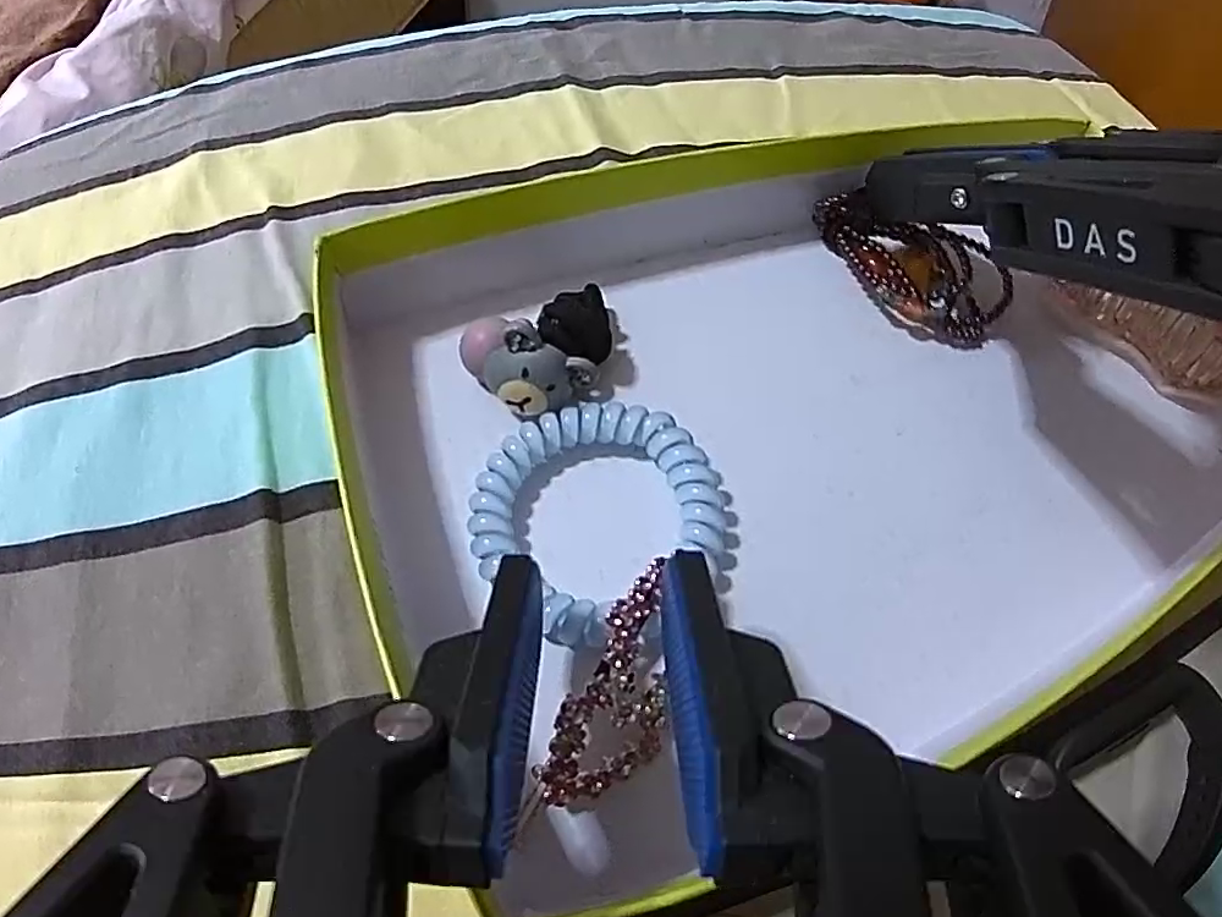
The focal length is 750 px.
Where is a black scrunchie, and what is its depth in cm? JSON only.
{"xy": [579, 319], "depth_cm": 16.9}
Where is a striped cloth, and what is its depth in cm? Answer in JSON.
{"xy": [121, 399], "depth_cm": 17.1}
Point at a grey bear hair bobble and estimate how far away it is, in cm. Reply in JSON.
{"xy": [524, 374], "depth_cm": 15.8}
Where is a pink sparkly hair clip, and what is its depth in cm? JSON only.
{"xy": [604, 704], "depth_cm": 11.8}
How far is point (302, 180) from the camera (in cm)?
22.6
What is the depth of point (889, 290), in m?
0.20
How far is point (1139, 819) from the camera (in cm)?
11.5
